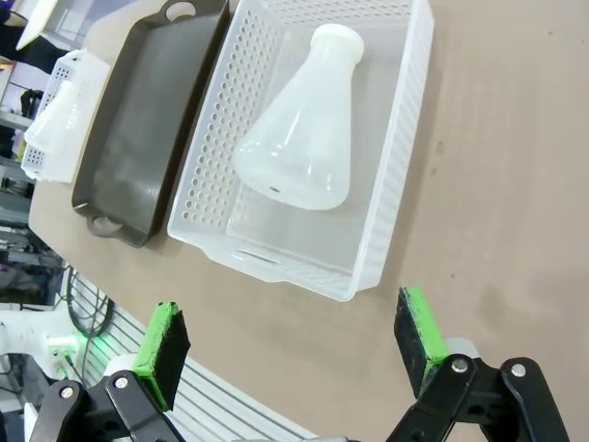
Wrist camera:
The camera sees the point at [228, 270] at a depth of 16.5 in.
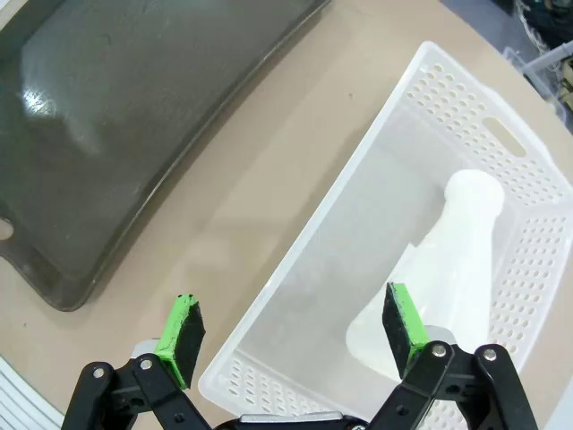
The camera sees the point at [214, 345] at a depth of 9.3 in.
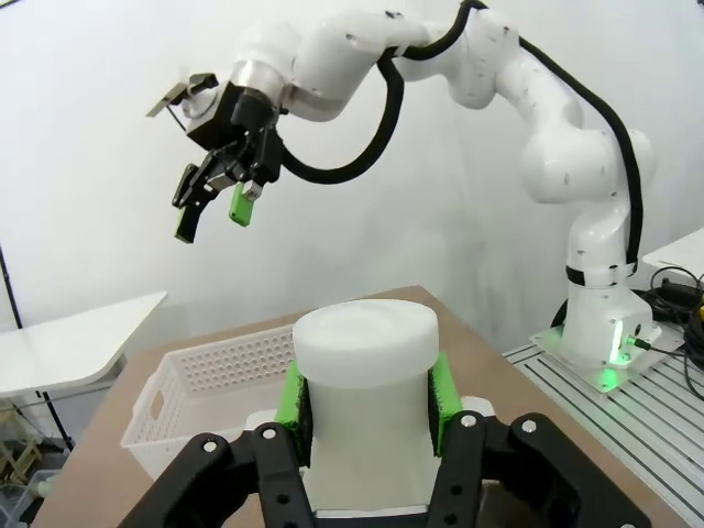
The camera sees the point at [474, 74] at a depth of 26.1 in.
